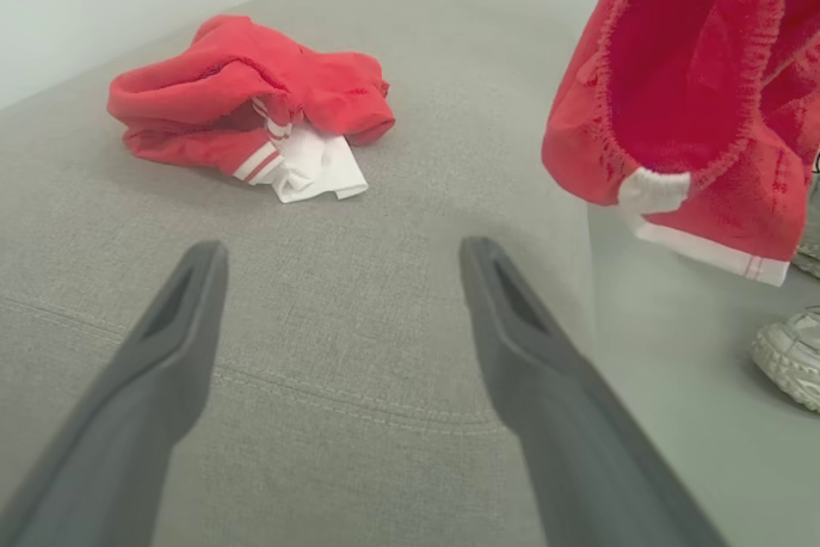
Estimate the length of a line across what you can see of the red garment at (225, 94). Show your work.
Real size ≈ 18.7 cm
Edges: (127, 72), (384, 131)
Apparent size = √((384 − 127)² + (131 − 72)²) = 264 px
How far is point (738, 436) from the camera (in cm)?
68.8
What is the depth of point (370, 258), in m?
0.352
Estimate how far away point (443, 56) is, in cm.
65.0
